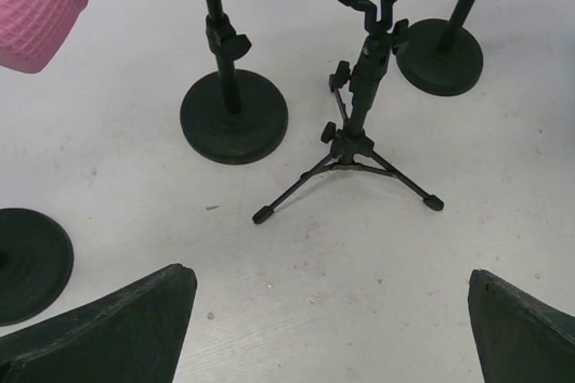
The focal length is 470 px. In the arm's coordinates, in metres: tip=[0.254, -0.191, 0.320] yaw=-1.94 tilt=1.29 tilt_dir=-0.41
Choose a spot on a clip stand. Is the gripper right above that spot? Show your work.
Clip stand: pixel (4, 263)
Going straight down, the gripper lands at: (287, 369)
Offset right in the image ≈ -0.258 m
Offset up in the image ≈ 0.081 m
Image right, in the arm's axes = (cos(yaw), sin(yaw)) = (cos(-1.94), sin(-1.94)) = (-0.361, -0.933)
Image up, in the arm's axes = (-sin(yaw), cos(yaw)) = (0.933, -0.361)
Move = offset right × image right + offset up × image up = -0.258 × (-0.361, -0.933) + 0.081 × (0.933, -0.361) = (0.169, 0.211) m
Target = tip + move = (0.254, -0.191) + (0.169, 0.211) = (0.423, 0.020) m
Distance to move = √(0.169² + 0.211²) = 0.270 m
Lined up (within 0.02 m)? 0.270 ≥ 0.02, so no
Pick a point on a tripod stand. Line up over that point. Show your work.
Tripod stand: pixel (352, 144)
Going straight down, the gripper lands at: (287, 369)
Offset right in the image ≈ 0.047 m
Offset up in the image ≈ 0.204 m
Image right, in the arm's axes = (cos(yaw), sin(yaw)) = (cos(-1.94), sin(-1.94)) = (-0.361, -0.933)
Image up, in the arm's axes = (-sin(yaw), cos(yaw)) = (0.933, -0.361)
Move = offset right × image right + offset up × image up = 0.047 × (-0.361, -0.933) + 0.204 × (0.933, -0.361) = (0.173, -0.117) m
Target = tip + move = (0.254, -0.191) + (0.173, -0.117) = (0.427, -0.308) m
Distance to move = √(0.173² + (-0.117)²) = 0.209 m
Lined up already (within 0.02 m)? 0.209 ≥ 0.02, so no
